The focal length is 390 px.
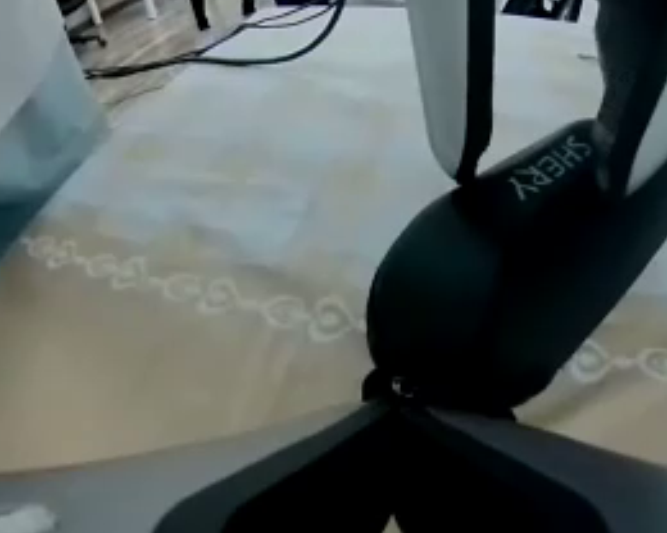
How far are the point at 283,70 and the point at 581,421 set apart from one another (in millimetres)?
316

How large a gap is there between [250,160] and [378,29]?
24.3 centimetres

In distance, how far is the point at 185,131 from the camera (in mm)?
253

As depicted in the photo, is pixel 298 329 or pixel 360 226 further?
pixel 360 226

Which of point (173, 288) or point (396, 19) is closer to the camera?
point (173, 288)

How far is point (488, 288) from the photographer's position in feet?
0.320

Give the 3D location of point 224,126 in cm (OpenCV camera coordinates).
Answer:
(-7.6, -9.2, 25.1)

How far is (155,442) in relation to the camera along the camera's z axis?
0.424ft

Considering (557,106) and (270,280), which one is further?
(557,106)

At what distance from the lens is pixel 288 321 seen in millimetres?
153

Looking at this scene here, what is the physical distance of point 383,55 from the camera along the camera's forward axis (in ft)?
1.011

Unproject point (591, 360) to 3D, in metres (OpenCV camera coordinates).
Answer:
(0.094, 0.038, 0.124)

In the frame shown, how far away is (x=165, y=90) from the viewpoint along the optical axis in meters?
0.302

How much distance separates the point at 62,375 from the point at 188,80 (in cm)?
26.1

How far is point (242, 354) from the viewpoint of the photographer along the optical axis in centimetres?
14.7

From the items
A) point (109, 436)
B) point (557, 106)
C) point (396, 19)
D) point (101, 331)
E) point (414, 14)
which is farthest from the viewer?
point (396, 19)

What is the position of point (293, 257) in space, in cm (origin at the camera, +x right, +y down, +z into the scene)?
(-1.8, -0.4, 17.4)

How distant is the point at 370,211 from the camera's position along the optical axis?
186 mm

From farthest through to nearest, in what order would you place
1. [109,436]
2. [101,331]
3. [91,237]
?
[91,237] > [101,331] > [109,436]

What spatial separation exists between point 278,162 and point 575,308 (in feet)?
0.572

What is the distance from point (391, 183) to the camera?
198 mm

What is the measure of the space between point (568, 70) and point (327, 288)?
0.290 meters

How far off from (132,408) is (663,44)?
20.6cm
